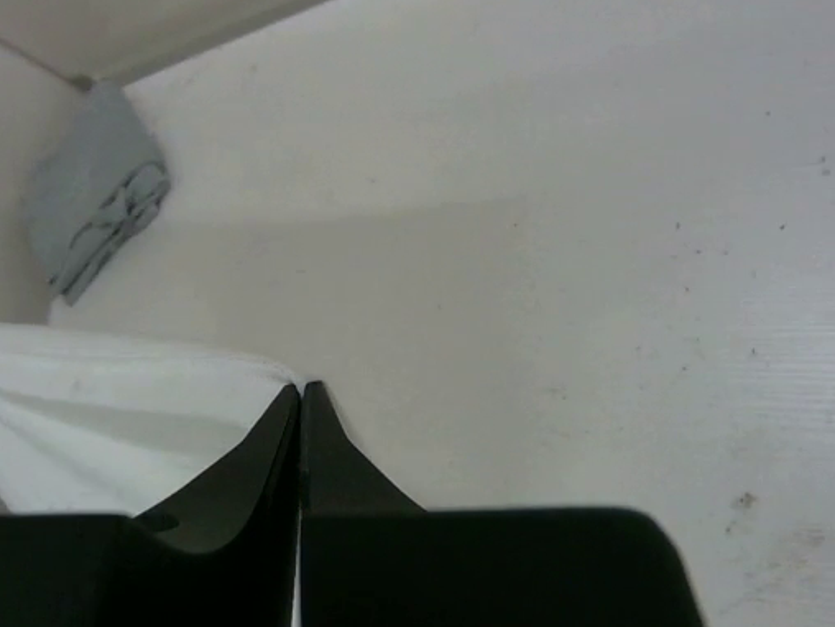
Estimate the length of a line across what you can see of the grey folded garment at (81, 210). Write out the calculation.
Actual size ≈ 21.0 cm
Edge pixels: (42, 267), (142, 124)
Size in the image = sqrt((142 - 42)^2 + (267 - 124)^2) = 174 px
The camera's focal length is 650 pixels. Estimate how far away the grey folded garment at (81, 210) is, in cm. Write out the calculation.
Distance from the camera = focal length * actual size / size in the image = 650 * 21.0 / 174 = 78.4 cm
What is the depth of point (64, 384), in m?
0.254
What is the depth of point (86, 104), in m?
0.764
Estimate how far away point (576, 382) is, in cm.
40.4
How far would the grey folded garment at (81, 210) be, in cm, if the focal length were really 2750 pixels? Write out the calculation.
Distance from the camera = focal length * actual size / size in the image = 2750 * 21.0 / 174 = 331.9 cm
